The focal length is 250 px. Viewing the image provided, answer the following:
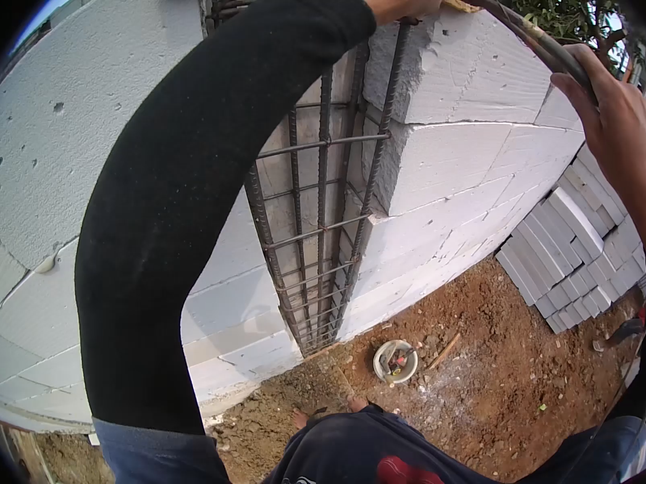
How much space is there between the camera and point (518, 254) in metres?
1.442

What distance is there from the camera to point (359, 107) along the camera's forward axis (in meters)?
0.330

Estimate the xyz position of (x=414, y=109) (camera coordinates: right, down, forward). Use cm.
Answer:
(11.3, -16.9, 26.4)

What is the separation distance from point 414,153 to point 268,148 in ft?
0.703

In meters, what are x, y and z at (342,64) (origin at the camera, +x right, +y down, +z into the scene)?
(0.024, -0.246, 0.276)

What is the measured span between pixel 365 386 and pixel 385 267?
0.963 m

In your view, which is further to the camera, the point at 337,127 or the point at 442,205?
the point at 442,205

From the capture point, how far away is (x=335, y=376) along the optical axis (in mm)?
1265

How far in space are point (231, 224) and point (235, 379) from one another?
3.273 feet

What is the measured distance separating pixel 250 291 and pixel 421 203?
14.73 inches

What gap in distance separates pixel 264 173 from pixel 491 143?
0.453m

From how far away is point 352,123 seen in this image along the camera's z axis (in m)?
0.351

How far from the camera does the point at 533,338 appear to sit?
122.1 cm

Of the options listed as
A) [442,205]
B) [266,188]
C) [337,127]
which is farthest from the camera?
[442,205]

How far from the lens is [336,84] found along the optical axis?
11.85 inches

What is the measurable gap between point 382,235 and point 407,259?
253 mm

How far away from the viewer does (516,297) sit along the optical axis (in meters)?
1.448

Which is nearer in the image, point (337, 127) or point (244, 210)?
point (244, 210)

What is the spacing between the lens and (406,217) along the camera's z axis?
484mm

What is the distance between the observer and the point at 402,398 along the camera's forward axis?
1182 millimetres

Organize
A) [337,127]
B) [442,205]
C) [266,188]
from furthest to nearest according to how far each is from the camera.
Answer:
1. [442,205]
2. [266,188]
3. [337,127]

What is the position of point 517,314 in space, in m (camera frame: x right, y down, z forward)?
(1.452, 0.523, 1.375)
